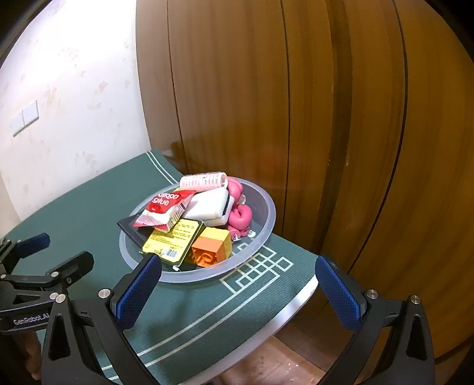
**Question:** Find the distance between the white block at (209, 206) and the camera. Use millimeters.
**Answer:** 205 millimeters.

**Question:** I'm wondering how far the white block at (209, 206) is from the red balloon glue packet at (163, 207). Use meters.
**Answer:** 0.052 meters.

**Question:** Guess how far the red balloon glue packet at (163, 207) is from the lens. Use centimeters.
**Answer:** 19.3 centimeters.

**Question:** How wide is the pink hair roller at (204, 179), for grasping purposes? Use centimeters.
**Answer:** 2.4 centimeters.

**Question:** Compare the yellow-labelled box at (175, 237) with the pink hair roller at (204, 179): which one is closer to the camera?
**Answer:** The yellow-labelled box.

